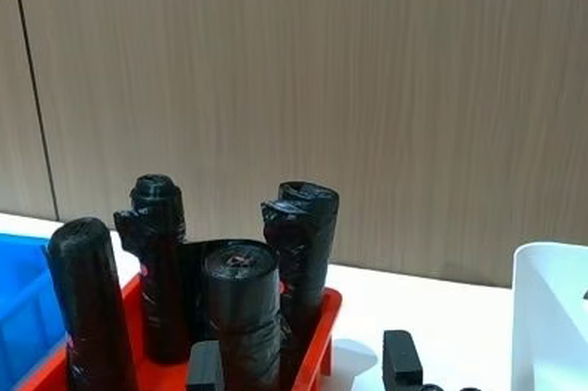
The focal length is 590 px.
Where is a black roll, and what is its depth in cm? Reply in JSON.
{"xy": [101, 378], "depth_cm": 38.8}
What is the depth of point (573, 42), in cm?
50.5
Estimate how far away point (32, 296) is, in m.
0.480
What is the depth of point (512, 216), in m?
0.577
